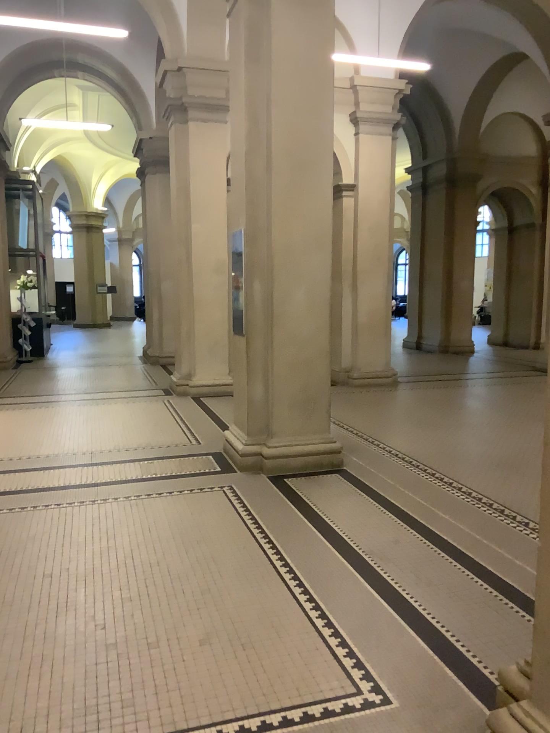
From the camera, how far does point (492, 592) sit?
3092mm

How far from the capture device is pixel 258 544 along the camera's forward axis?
12.0ft

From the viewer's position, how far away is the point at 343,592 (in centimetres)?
308

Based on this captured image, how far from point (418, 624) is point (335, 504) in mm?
1588

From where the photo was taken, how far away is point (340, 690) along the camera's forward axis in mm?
2336

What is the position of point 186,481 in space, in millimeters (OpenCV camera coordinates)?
(-700, 980, 4859)

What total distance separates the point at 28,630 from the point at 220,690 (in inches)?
39.2

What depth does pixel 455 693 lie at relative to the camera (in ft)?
7.60

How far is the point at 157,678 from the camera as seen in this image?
2.40 m

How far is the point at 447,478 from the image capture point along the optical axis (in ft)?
15.9

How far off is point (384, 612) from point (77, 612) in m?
1.46

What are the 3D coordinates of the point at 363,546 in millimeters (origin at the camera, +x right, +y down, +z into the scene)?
(537, 1125, 3629)

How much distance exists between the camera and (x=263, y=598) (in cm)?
302

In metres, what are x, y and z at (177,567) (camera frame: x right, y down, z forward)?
(-0.53, 1.15, 3.36)

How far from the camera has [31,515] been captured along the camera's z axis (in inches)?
163
